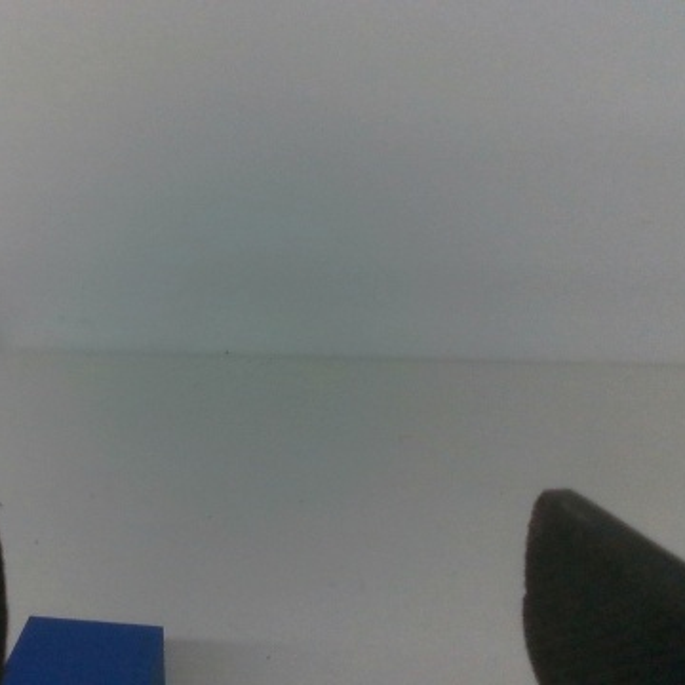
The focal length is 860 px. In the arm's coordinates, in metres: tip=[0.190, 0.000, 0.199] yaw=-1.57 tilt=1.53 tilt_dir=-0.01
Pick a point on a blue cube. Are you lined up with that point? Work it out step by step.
Blue cube: at (86, 653)
Where the gripper would land if lowered vertically: below the image
Error right in the image ~ -0.052 m
Error up in the image ~ 0.135 m
Image right, in the arm's axes = (cos(yaw), sin(yaw)) = (cos(-1.57), sin(-1.57)) = (0.001, -1.000)
Image up, in the arm's axes = (-sin(yaw), cos(yaw)) = (1.000, 0.001)
Move = error right * image right + error up * image up = -0.052 * (0.001, -1.000) + 0.135 * (1.000, 0.001) = (0.135, 0.052) m
New position = tip + move = (0.190, 0.000) + (0.135, 0.052) = (0.325, 0.052) m
Distance to move = sqrt(0.135**2 + 0.052**2) = 0.145 m
Lined up (within 0.02 m)? 0.145 >= 0.02, so no
